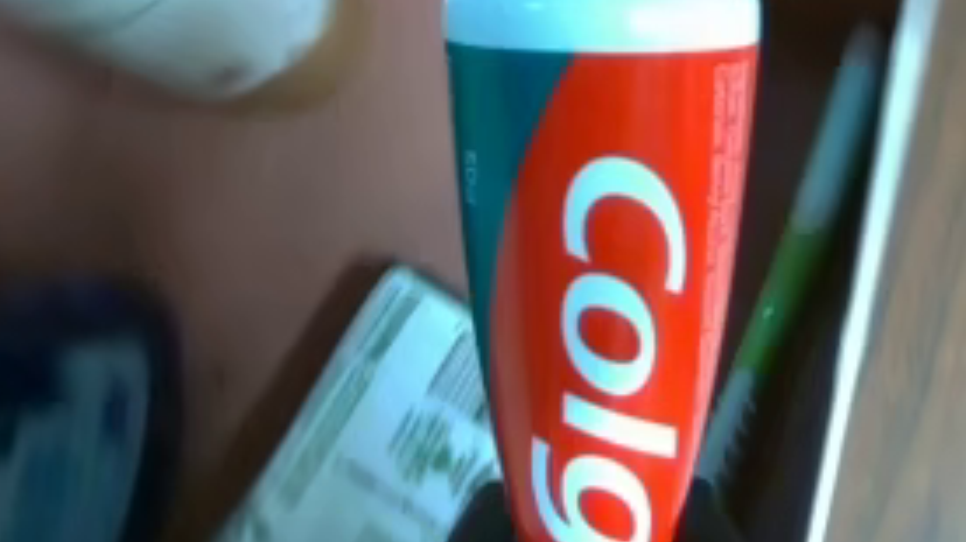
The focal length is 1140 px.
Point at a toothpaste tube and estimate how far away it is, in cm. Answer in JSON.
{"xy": [603, 19], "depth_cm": 6.5}
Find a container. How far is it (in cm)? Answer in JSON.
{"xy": [292, 201], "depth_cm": 27.4}
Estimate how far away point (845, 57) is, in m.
0.253
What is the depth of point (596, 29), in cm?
6.5
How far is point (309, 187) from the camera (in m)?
0.274
